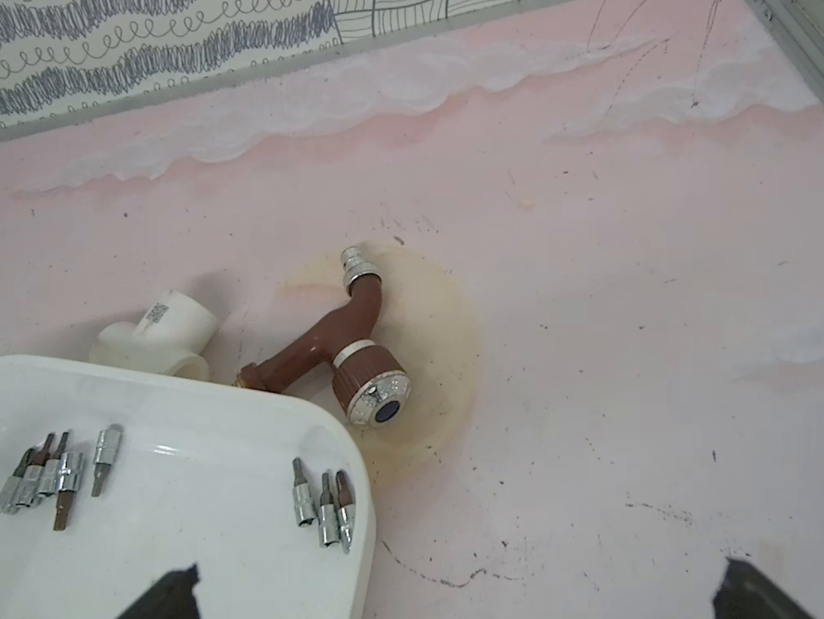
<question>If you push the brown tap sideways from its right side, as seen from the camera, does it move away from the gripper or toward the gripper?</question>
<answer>Away from the gripper.</answer>
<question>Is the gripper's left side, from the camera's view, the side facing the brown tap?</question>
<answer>Yes.</answer>
